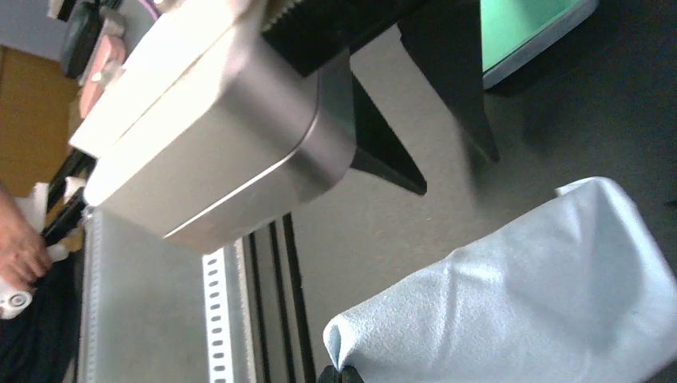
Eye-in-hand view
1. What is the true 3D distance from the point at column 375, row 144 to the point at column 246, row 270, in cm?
22 centimeters.
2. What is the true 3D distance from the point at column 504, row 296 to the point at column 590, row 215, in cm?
7 centimeters.
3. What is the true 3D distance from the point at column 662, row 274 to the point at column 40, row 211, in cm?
108 centimeters.
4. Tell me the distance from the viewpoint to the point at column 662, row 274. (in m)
0.13 meters.
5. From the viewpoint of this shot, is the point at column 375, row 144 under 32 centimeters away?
Yes.
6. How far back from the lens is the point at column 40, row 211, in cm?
82 centimeters.
